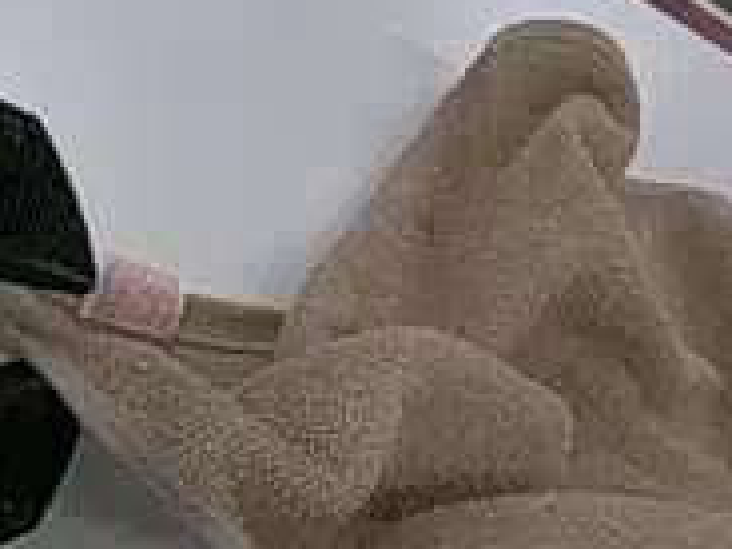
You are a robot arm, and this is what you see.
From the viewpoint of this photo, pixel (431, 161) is thirteen inches away.
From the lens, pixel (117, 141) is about eleven inches away.
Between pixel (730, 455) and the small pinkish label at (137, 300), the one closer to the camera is the small pinkish label at (137, 300).
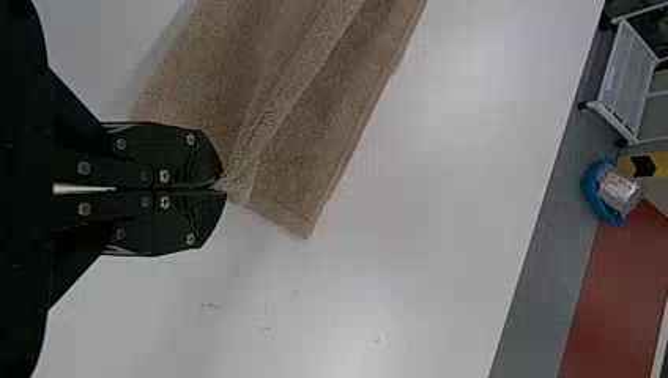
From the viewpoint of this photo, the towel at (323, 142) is twelve inches away.
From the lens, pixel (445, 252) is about fourteen inches away.
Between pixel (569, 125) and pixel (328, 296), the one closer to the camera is pixel (328, 296).
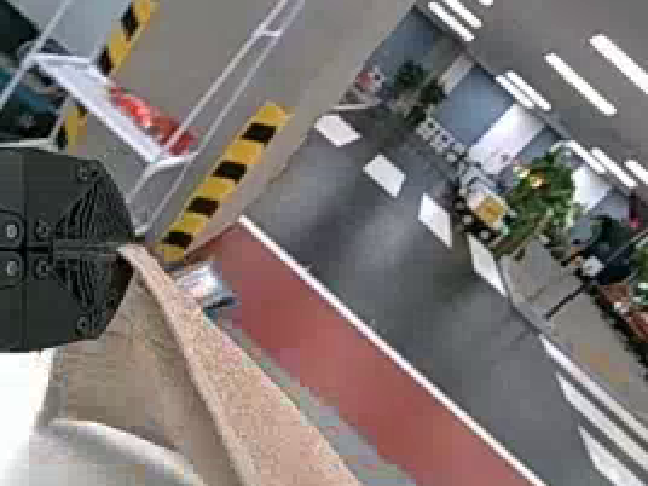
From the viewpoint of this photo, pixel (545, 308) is two hundred eighty inches away.
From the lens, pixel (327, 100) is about ninety-seven inches away.
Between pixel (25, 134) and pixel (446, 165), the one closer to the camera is pixel (25, 134).
